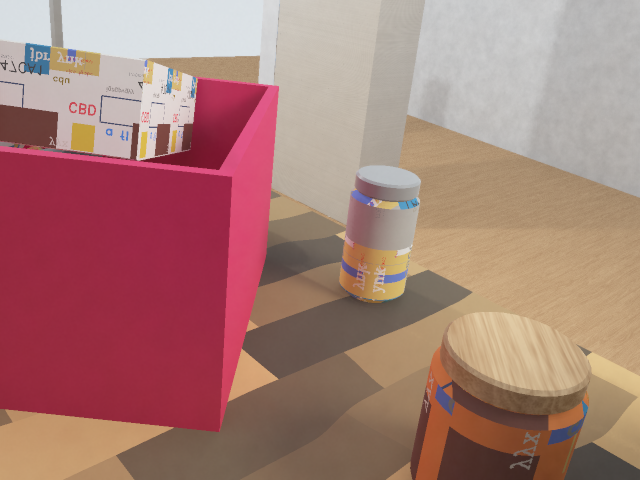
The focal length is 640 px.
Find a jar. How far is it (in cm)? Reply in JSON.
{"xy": [501, 402], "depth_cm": 31.3}
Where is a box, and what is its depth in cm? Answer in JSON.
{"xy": [93, 102], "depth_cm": 39.8}
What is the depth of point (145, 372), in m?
0.385
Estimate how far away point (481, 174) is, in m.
3.267
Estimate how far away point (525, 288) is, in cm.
211.5
